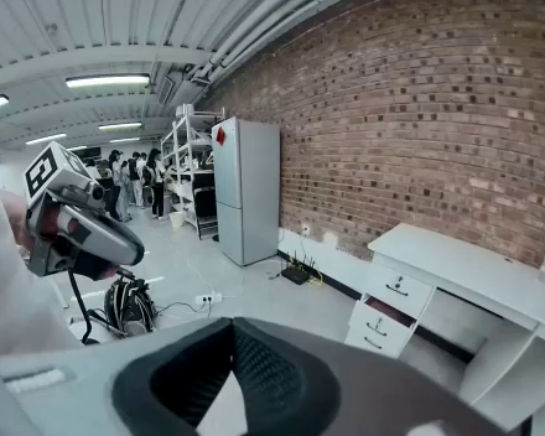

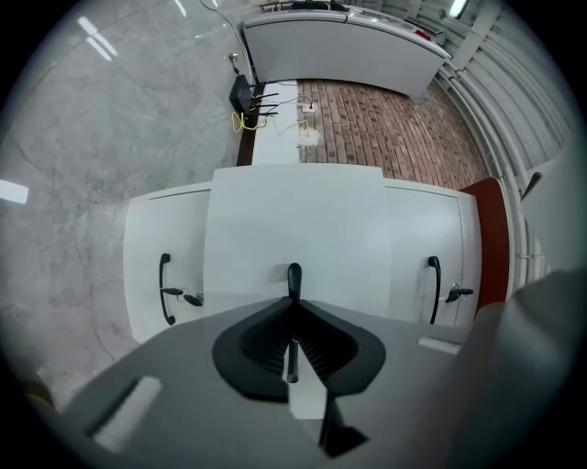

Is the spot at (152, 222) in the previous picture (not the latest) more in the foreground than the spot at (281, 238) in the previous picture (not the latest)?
no
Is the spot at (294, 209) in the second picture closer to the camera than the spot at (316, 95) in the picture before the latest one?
yes
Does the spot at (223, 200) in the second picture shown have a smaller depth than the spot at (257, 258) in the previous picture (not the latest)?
yes
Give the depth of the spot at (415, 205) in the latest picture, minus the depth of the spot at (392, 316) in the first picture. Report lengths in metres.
-0.73
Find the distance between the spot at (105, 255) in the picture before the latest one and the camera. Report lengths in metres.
0.14
